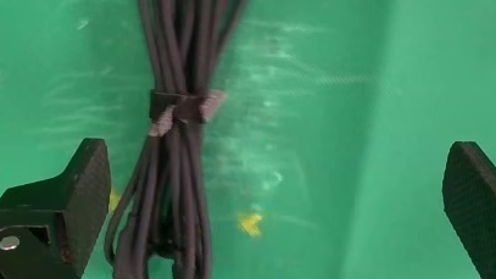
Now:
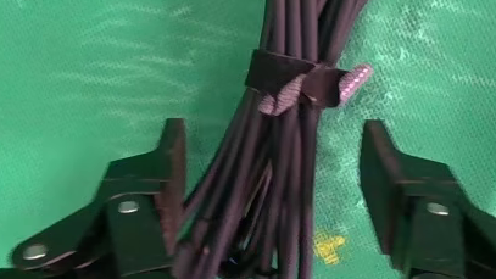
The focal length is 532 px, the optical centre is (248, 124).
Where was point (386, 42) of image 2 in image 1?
[257, 64]
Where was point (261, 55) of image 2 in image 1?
[152, 94]
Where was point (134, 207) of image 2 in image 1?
on the gripper
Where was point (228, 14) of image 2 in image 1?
[140, 65]
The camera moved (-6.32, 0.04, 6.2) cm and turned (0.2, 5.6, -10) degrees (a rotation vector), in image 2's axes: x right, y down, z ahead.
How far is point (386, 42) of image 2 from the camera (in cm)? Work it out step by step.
In image 1: (257, 64)
Lens distortion: small
With the camera's turn undone = (257, 64) rotated by (-0.2, -5.6, 10) degrees = (215, 64)
Parallax in x = 215 − 386 = -171 px
Pixels from centre = 215 − 248 = -33 px
Depth = (focal length × move right − pixels from centre × move ahead) / parallax = (532 × (-6.32) − (-33) × 6.2) / (-171) = (-3362.24 − (-204.6)) / (-171) = -3157.64 / (-171) = 18.5 cm
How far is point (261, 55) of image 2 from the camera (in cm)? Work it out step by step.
In image 1: (152, 94)
Lens distortion: small
With the camera's turn undone = (152, 94) rotated by (-0.2, -5.6, 10) degrees = (104, 74)
Parallax in x = 104 − 261 = -157 px
Pixels from centre = 104 − 248 = -144 px
Depth = (focal length × move right − pixels from centre × move ahead) / parallax = (532 × (-6.32) − (-144) × 6.2) / (-157) = (-3362.24 − (-892.8)) / (-157) = -2469.44 / (-157) = 15.7 cm
